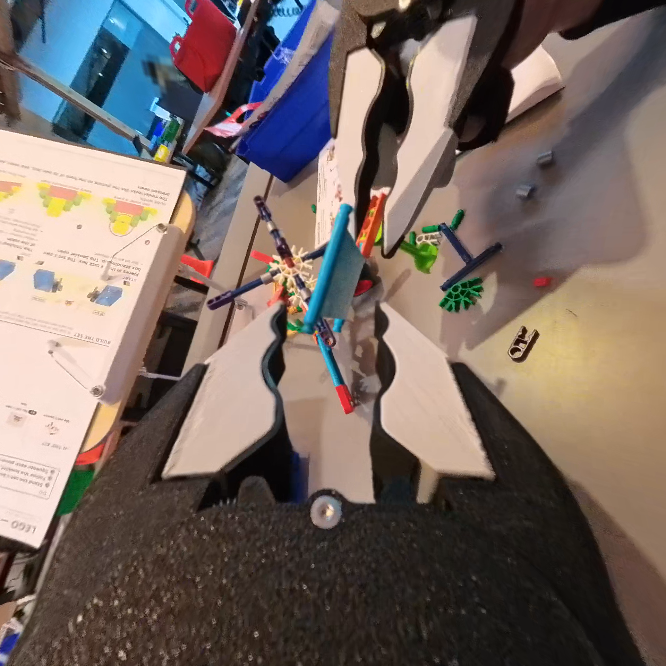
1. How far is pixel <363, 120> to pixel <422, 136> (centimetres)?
about 3.8 cm
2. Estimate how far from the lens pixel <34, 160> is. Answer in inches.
about 14.0 in
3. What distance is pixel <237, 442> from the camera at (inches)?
about 2.7 in
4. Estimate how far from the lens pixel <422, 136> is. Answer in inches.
about 5.3 in
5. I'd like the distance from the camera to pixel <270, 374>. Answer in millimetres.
about 94 mm
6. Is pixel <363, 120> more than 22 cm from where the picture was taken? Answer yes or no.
no
